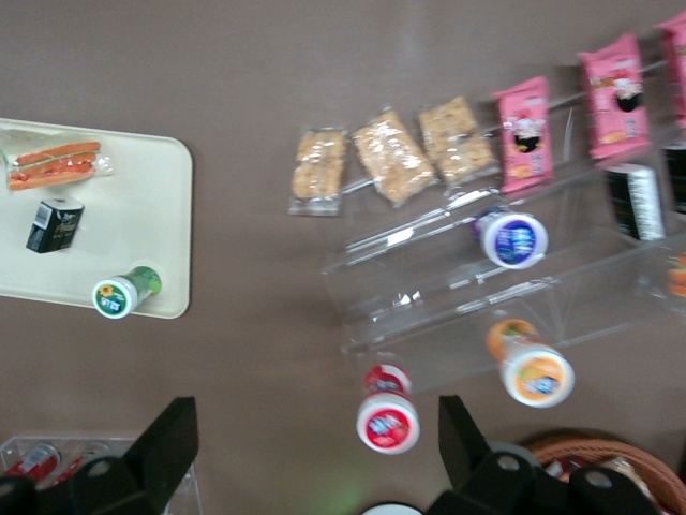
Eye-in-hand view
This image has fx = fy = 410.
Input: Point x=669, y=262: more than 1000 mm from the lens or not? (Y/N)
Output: N
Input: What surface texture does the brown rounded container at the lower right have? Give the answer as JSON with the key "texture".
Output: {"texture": "woven"}
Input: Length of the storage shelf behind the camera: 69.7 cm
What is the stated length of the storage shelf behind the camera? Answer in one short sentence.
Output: The storage shelf is stated to be 69.7 cm long.
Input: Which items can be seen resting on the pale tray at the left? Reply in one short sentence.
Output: The tray holds a wrapped sandwich-like snack, a small black box and a green-and-white bottle.
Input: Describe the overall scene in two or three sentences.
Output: A gripper looks down on a brownish-grey surface set out with packaged goods. A clear stepped display stands on the right with snacks and small containers on and around it, while a pale tray with a few products lies on the left. Dark gripper fingers show along the bottom edge, and the image is slightly blurred.
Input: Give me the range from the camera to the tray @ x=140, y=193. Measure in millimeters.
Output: 592 mm
